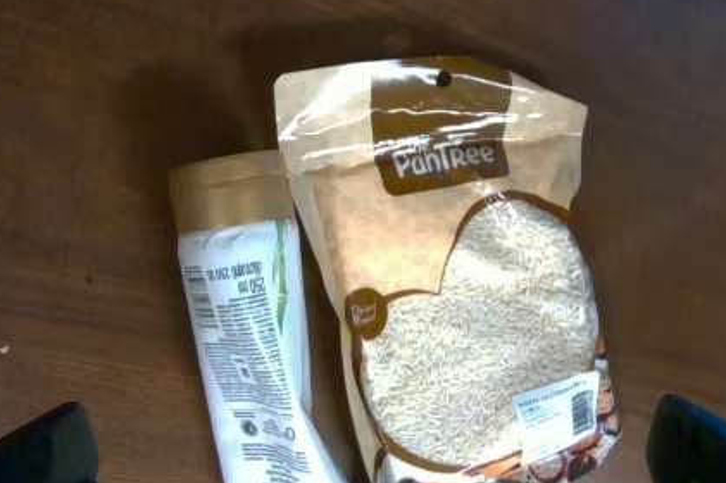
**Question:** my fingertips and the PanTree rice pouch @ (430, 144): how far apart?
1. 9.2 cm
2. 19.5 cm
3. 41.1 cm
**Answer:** 2. 19.5 cm

